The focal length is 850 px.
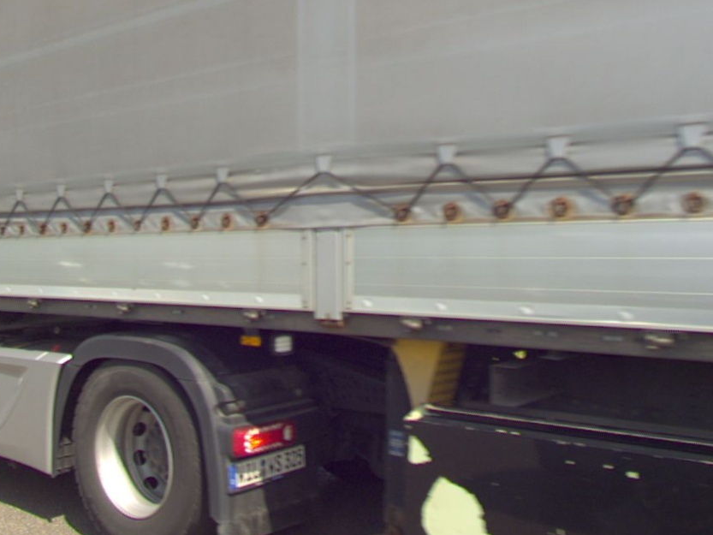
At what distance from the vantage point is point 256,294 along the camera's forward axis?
11.2ft

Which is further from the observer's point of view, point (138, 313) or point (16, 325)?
point (138, 313)

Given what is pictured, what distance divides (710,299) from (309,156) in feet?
5.03

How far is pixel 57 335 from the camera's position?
217 inches

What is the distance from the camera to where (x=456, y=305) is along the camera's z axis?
2924 millimetres

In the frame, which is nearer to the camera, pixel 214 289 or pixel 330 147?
pixel 330 147

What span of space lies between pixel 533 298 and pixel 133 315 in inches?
158

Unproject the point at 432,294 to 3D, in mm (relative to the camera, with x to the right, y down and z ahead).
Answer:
(253, 91, 2953)

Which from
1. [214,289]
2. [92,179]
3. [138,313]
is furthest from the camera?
[138,313]

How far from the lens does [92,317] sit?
5393 millimetres

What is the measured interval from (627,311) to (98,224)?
3.87 m

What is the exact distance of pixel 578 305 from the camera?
268 cm

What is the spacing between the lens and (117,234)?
224 inches

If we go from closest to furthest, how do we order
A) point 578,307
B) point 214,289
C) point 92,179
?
point 578,307, point 214,289, point 92,179

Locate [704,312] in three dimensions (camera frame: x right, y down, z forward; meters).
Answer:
(0.98, 0.12, 2.52)

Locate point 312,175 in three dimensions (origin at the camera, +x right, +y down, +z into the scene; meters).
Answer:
(-0.18, -0.35, 3.33)

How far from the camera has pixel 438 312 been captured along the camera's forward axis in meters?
3.15

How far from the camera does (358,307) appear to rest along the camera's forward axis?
333 centimetres

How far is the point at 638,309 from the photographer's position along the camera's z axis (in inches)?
106

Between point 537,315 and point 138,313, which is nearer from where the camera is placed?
point 537,315

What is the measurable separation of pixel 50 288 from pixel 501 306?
2.60 meters

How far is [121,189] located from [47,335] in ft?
3.63

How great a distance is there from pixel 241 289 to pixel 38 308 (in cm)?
155
